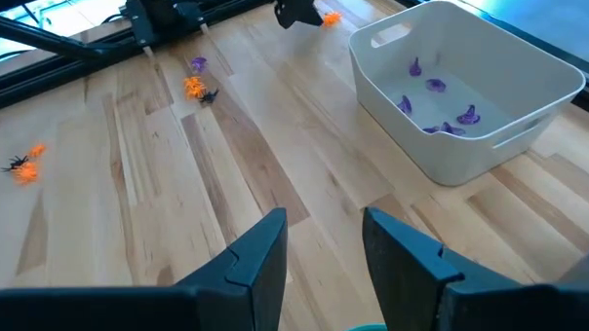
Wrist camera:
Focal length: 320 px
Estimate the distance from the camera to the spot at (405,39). 15.4in
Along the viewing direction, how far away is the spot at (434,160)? 11.5in
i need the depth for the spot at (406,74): 16.2in
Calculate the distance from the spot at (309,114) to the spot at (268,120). 2.1in
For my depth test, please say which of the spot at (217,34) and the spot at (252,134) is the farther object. The spot at (217,34)
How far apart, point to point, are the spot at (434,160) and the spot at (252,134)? 8.5in
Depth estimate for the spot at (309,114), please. 16.1in
